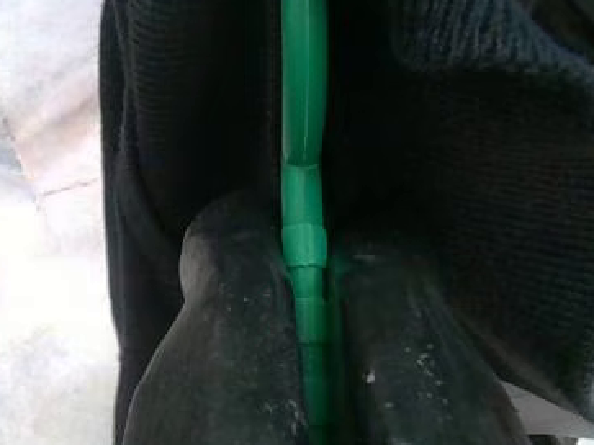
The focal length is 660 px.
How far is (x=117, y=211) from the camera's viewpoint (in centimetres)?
11.5

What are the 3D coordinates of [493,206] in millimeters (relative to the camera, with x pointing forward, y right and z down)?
(81, 23, -2)

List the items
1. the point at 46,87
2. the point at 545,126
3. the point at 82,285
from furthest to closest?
the point at 46,87, the point at 82,285, the point at 545,126

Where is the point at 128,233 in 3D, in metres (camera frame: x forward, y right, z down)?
(0.114, -0.029, 0.002)

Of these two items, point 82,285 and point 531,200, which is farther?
point 82,285

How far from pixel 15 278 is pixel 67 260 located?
0.07 meters

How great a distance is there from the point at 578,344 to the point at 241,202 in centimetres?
4.7

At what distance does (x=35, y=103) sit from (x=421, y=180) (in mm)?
984

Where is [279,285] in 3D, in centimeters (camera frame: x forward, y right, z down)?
(7.3, -0.2, 0.7)

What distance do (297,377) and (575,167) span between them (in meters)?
0.04

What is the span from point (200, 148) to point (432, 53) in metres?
0.04

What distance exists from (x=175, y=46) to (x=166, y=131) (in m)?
0.01

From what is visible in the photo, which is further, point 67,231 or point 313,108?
point 67,231

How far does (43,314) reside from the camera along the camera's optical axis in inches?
32.22

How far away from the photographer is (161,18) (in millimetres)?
80

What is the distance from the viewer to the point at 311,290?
78mm

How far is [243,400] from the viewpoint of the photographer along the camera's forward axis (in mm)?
57

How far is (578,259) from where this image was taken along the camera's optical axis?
80 mm

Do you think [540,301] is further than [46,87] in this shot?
No

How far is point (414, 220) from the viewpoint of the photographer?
9.0 cm

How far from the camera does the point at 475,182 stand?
0.08 meters

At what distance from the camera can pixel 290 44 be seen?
3.05 inches

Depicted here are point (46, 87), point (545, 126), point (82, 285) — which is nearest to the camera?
point (545, 126)
